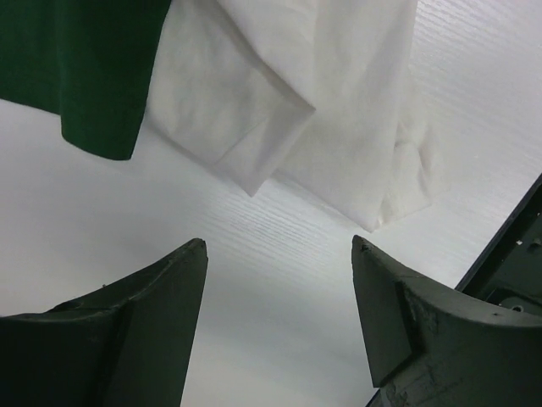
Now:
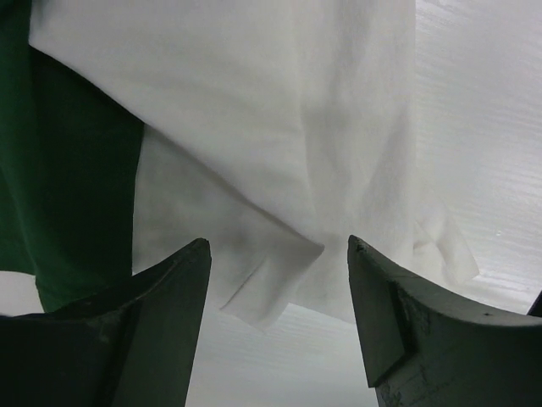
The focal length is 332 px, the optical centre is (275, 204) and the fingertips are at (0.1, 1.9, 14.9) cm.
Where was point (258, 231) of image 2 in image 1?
[261, 94]
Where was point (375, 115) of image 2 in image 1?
[380, 4]
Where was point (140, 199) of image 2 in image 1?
[162, 48]
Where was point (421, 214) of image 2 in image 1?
[406, 114]
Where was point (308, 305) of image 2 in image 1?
[295, 175]
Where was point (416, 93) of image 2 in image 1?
out of view
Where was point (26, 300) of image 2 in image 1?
[50, 141]
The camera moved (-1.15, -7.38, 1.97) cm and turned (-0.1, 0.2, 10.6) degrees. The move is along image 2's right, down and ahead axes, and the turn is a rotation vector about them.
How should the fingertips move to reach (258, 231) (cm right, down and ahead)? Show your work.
Same point in image 1: (261, 94)
Lens distortion: small
With the camera's turn undone = (261, 94) rotated by (0.1, -0.2, -10.6) degrees = (240, 98)
Disparity in y = 98 − 231 = -133 px
Pixels from centre = 98 − 204 = -106 px
Depth = (focal length × move down − pixels from centre × move ahead) / disparity = (332 × (-7.38) − (-106) × 1.97) / (-133) = (-2450.16 − (-208.82)) / (-133) = -2241.34 / (-133) = 16.9 cm
Right of the camera = (x − centre x) × depth / focal length = (258 − 275) × 16.9 / 332 = -0.9 cm
Down from the camera = (y − centre y) × depth / focal length = (231 − 204) × 16.9 / 332 = 1.4 cm
Offset = (right, down, depth) − fingertips = (-0.9, 1.4, 16.9) − (0.1, 1.9, 14.9) = (-1.0, -0.5, 2.0) cm
Between the fingers? no
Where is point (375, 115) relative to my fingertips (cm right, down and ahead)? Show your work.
Same point in image 1: (380, 4)
Lens distortion: small
With the camera's turn undone = (380, 4) rotated by (0.1, -0.2, -10.6) degrees = (340, -12)
Disparity in y = -12 − 115 = -127 px
Pixels from centre = -12 − 204 = -216 px
Depth = (focal length × move down − pixels from centre × move ahead) / disparity = (332 × (-7.38) − (-216) × 1.97) / (-127) = (-2450.16 − (-425.52)) / (-127) = -2024.64 / (-127) = 15.9 cm
Right of the camera = (x − centre x) × depth / focal length = (375 − 275) × 15.9 / 332 = 4.8 cm
Down from the camera = (y − centre y) × depth / focal length = (115 − 204) × 15.9 / 332 = -4.3 cm
Offset = (right, down, depth) − fingertips = (4.8, -4.3, 15.9) − (0.1, 1.9, 14.9) = (4.7, -6.2, 1.0) cm
Between the fingers? no
